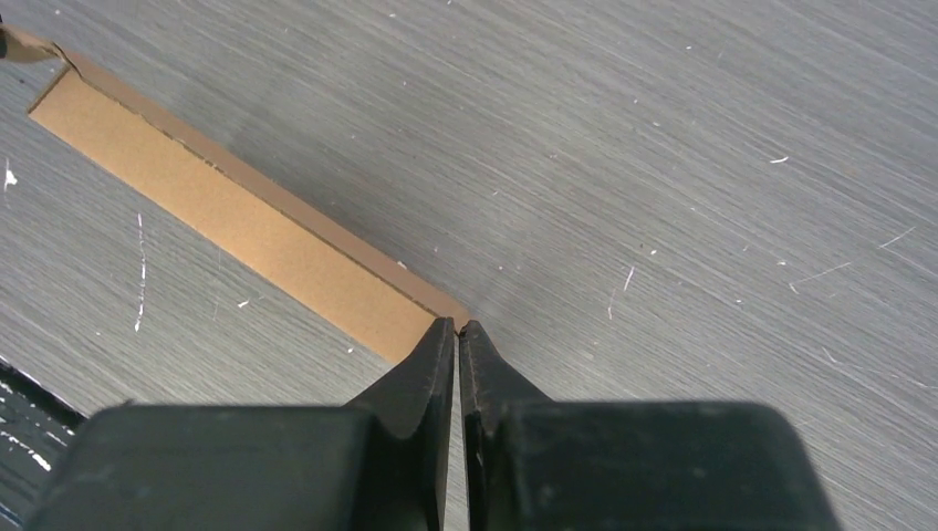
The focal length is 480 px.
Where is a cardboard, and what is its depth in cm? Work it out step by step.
Pixel: (268, 229)
Edge pixels: (196, 229), (240, 162)
Size in pixels = √((240 − 196)² + (229 − 162)²) = 80 px
Actual size ≈ 3.3 cm
Depth = focal length × actual size / size in pixels = 480 × 3.3 / 80 = 19.8 cm
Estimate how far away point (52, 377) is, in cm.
31.2
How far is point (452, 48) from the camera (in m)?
0.342
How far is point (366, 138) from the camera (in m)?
0.333
